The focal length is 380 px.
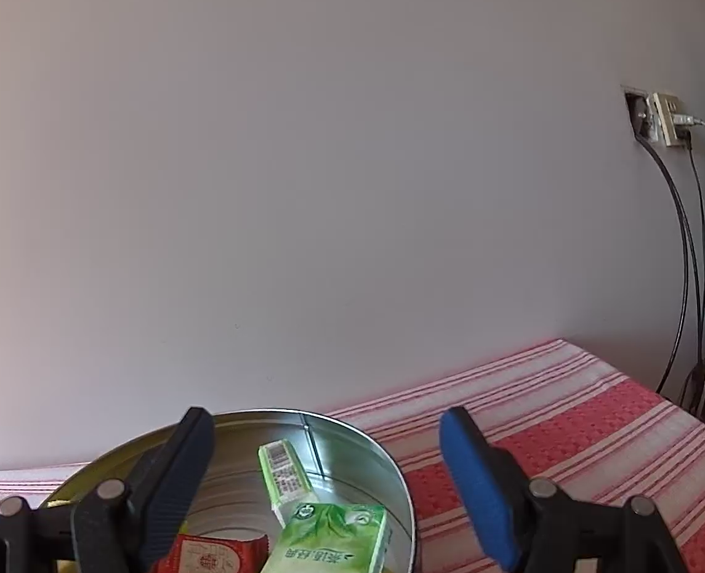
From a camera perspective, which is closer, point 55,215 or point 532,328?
point 55,215

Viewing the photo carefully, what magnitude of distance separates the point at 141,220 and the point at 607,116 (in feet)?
1.857

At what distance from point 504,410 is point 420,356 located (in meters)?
0.110

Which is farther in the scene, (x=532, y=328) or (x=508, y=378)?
(x=532, y=328)

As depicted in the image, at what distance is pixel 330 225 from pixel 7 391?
454 mm

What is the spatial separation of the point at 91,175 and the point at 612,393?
1.780 ft

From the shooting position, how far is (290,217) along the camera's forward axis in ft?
1.110

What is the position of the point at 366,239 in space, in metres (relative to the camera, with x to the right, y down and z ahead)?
(0.013, -0.044, 0.356)

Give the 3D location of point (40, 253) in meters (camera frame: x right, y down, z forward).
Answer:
(-0.324, -0.042, 0.294)

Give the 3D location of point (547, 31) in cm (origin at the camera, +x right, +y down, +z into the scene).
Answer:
(24.6, -32.0, 34.1)

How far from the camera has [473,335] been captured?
15.71 inches

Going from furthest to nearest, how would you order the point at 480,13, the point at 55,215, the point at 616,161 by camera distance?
the point at 616,161
the point at 480,13
the point at 55,215

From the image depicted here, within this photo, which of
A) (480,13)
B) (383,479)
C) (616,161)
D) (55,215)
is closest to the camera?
(383,479)

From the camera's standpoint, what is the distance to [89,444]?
342mm

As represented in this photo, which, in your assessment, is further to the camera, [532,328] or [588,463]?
[532,328]

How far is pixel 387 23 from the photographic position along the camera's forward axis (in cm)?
31.3

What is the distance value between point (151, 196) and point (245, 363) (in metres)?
0.188

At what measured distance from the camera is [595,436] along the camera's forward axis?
24.1 cm

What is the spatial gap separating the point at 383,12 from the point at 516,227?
0.269 meters

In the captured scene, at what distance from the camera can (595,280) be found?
0.420 meters

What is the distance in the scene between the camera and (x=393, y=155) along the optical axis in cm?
34.4

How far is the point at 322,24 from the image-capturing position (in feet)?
0.994

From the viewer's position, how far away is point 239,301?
0.345 metres
